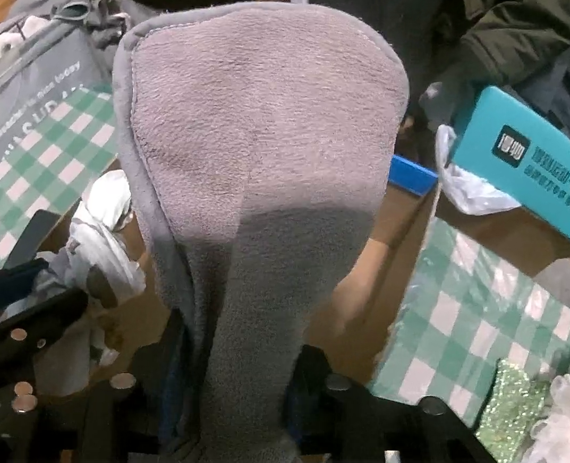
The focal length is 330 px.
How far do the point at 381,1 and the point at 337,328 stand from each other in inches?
17.89

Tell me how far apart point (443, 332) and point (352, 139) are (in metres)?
0.253

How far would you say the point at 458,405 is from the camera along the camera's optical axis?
240 millimetres

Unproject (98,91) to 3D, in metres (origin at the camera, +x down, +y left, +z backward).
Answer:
(-0.230, 0.290, -0.428)

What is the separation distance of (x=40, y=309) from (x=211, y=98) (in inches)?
4.39

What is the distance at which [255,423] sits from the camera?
0.090 metres

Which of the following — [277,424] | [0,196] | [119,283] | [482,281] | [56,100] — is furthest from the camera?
[56,100]

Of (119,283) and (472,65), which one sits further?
(472,65)

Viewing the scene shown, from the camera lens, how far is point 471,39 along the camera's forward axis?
1.145ft

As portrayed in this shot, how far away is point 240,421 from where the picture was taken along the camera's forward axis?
3.53 inches

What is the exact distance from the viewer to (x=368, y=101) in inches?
3.15

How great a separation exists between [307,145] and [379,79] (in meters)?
0.027

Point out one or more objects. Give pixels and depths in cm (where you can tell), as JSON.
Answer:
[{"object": "teal box", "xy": [546, 171]}, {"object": "grey fleece mitt", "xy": [259, 150], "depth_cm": 8.5}, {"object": "green glitter sponge", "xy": [509, 405]}]

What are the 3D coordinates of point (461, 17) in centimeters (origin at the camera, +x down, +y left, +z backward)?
(-33.6, -30.0, -38.6)

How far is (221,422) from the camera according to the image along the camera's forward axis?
0.091 metres

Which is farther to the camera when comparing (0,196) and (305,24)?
(0,196)

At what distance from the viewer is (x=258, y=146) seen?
8.5cm

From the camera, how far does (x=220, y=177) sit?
0.093 m
